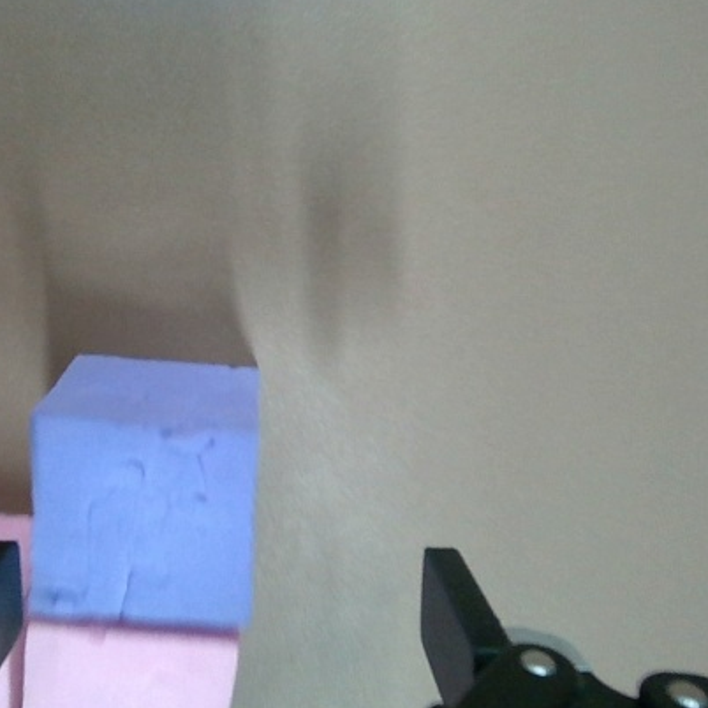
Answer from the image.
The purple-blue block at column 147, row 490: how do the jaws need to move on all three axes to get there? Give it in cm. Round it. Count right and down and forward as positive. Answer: -2, -2, 1
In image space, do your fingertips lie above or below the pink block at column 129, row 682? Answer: above
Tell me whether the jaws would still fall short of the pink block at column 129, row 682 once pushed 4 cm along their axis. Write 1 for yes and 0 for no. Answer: 0
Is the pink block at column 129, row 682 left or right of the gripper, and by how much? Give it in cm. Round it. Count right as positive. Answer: -3
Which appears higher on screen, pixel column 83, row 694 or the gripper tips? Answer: the gripper tips
